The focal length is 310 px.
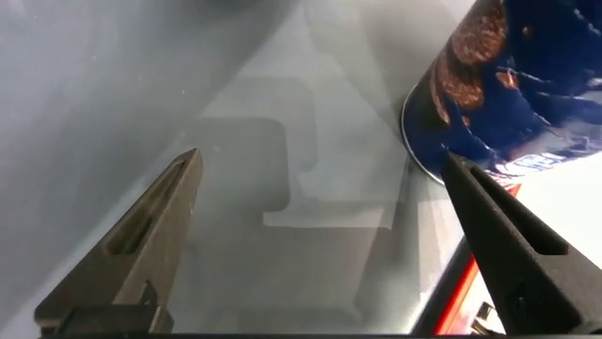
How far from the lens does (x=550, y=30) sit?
71 mm

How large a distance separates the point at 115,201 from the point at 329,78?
0.383 feet

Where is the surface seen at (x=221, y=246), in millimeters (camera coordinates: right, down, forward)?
(-34, 30, 133)

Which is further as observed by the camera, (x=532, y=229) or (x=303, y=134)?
(x=303, y=134)

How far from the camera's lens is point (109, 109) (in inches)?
5.91

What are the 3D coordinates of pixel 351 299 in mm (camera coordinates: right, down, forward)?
(21, 51, 127)

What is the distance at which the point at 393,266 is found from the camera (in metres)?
0.132

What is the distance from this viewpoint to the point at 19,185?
0.455 ft

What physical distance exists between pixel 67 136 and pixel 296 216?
0.115 meters

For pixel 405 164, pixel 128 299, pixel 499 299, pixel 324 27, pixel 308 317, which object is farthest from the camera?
pixel 324 27

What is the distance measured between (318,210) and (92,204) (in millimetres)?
100

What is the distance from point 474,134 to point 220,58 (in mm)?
123

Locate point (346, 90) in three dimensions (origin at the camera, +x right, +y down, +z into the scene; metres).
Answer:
(0.024, -0.043, 0.156)

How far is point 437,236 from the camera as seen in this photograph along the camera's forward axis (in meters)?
0.138

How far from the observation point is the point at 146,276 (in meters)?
0.078

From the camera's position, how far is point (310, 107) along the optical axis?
6.01 inches

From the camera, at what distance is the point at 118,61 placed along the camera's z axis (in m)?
0.158

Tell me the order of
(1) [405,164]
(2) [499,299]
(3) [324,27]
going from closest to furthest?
(2) [499,299]
(1) [405,164]
(3) [324,27]

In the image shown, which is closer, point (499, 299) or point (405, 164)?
point (499, 299)

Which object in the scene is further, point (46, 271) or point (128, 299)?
point (46, 271)

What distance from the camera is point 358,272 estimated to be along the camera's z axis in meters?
0.130

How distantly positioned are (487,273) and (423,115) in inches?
2.61

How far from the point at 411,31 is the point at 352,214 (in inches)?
4.21
